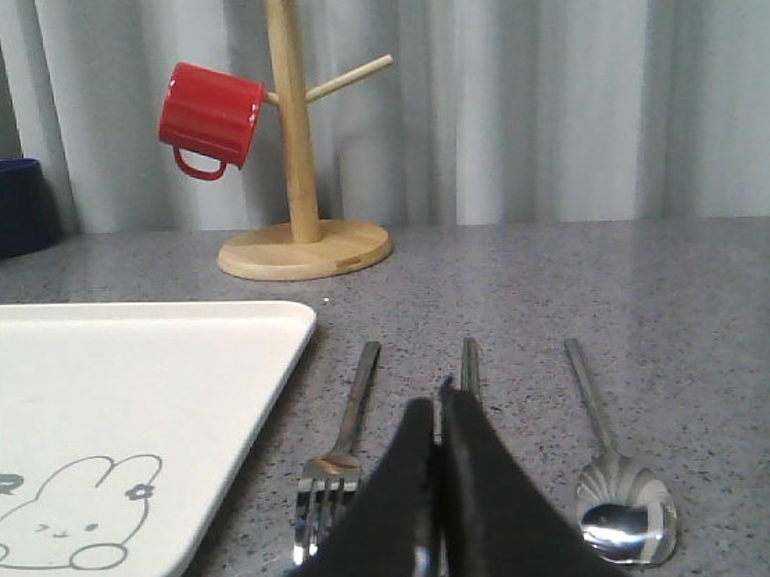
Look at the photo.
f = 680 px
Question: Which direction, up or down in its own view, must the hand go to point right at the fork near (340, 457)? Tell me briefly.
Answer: Down, in the image.

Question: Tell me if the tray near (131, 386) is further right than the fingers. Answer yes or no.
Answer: no

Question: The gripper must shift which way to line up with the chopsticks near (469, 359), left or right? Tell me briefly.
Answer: right

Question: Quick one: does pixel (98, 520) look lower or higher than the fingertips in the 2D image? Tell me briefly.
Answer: In the 2D image, pixel (98, 520) appears lower than the fingertips.

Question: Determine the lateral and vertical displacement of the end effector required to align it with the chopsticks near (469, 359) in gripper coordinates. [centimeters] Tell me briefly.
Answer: Go 1.8 cm to the right and 12.3 cm down.

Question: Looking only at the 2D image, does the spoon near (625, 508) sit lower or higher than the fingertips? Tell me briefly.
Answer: In the 2D image, the spoon near (625, 508) appears lower than the fingertips.

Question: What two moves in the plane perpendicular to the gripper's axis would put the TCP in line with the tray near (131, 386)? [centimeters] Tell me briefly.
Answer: It's 17.0 cm to the left and 12.9 cm down.

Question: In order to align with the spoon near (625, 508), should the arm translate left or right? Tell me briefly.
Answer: For the spoon near (625, 508), it's right.

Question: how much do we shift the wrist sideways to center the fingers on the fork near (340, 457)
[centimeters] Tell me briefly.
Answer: Something like 4.1 cm to the left.

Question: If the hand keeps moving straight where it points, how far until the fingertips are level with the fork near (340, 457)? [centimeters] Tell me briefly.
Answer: Something like 13.8 cm.

